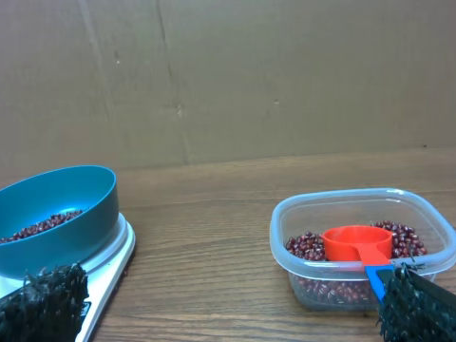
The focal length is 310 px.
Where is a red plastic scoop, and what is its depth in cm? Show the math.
Position in the image: (369, 248)
Edges: (324, 245), (391, 245)
Span in the image = 391 − 324 = 67 px
Real span ≈ 6.0 cm
Depth = focal length × real span / span in the image = 310 × 6.0 / 67 = 27.8 cm
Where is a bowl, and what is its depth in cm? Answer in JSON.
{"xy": [73, 188], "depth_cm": 42.9}
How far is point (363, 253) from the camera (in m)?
0.255
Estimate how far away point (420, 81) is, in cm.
54.8
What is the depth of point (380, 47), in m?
0.530
